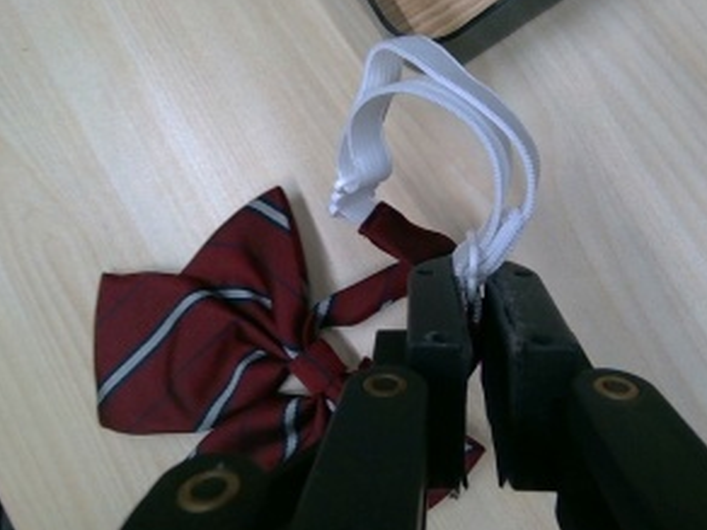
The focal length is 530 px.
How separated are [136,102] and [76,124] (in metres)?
0.027

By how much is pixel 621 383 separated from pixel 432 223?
0.427ft

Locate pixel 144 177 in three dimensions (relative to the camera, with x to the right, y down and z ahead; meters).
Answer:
(-0.082, -0.035, 0.219)

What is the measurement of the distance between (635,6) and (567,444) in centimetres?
17.9

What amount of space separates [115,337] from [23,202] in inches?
2.78

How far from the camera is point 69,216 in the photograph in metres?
0.225

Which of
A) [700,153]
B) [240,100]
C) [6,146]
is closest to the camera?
[700,153]

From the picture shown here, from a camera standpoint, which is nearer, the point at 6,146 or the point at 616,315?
the point at 616,315

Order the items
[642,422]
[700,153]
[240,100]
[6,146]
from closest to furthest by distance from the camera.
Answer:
[642,422] → [700,153] → [240,100] → [6,146]

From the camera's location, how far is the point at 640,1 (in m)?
0.180

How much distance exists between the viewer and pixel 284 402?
202mm

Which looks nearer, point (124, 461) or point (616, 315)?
point (616, 315)

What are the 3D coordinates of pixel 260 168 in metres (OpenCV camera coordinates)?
(-0.035, -0.038, 0.209)

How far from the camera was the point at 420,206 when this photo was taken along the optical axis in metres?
0.195

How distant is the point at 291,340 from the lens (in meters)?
0.196

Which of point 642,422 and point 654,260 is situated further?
point 654,260

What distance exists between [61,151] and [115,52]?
0.150ft

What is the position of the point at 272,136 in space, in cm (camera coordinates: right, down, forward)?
(-3.1, -5.0, 20.8)

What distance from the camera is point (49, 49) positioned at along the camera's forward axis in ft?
0.751

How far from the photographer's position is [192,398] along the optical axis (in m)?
0.206

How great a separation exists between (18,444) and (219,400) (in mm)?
89

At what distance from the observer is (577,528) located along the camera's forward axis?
0.065 meters

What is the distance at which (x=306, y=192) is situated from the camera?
20.5 centimetres
